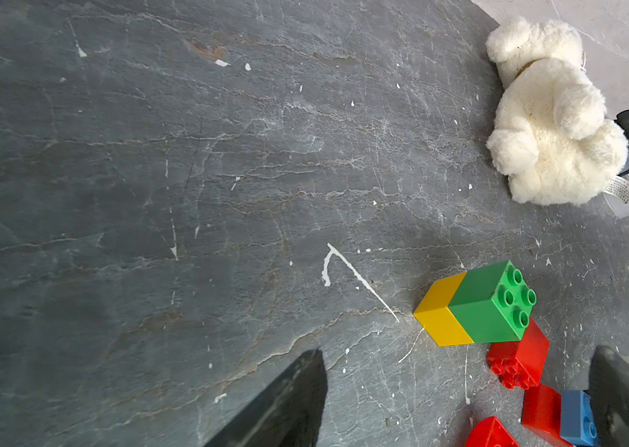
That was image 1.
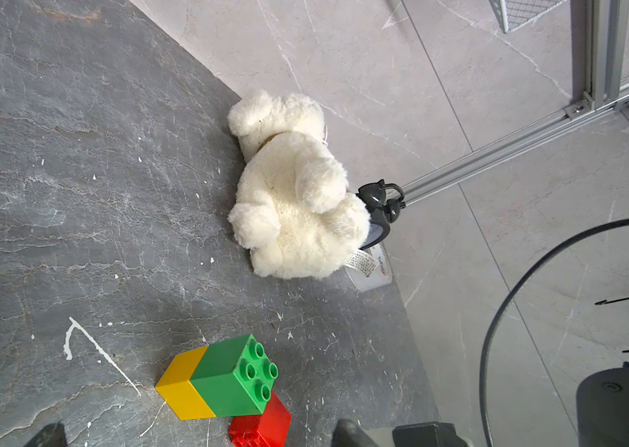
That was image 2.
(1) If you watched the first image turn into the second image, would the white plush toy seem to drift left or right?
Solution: Left
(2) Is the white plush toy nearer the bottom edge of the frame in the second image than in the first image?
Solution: Yes
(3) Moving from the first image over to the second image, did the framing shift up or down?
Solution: Up
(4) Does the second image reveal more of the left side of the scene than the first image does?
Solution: No
